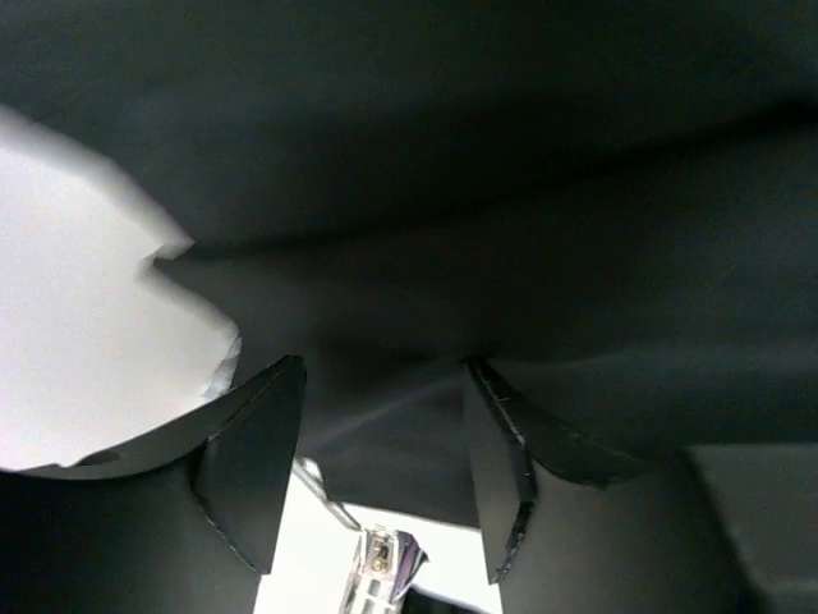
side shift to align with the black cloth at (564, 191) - right 0.039 m
